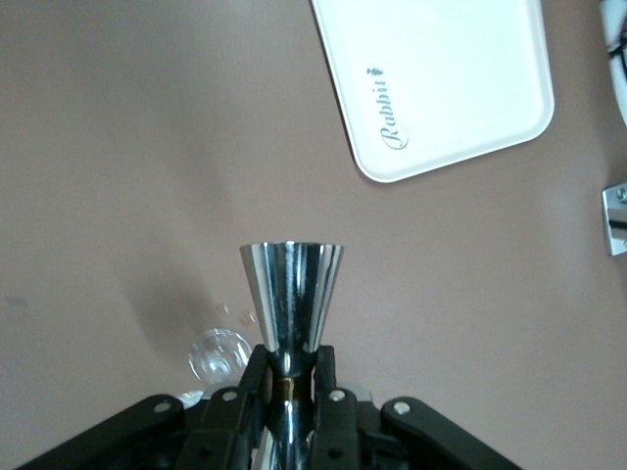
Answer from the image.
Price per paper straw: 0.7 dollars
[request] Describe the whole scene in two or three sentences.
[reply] A black gripper holds a shiny metal double-cone jigger above a plain beige-grey surface. A small clear round object sits behind it, and a white tray-like item with cursive lettering lies near the top. Parts of a metal bracket and another white item with dark wires show at the right edge.
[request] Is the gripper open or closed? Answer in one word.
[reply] Closed
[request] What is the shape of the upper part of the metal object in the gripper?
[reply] A cone widening toward the top
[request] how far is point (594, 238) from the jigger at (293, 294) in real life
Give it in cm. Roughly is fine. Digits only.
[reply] 45
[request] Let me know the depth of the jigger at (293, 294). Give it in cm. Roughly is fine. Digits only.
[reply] 13
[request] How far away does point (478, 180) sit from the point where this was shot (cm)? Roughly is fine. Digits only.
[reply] 41
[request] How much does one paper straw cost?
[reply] 0.7 dollars
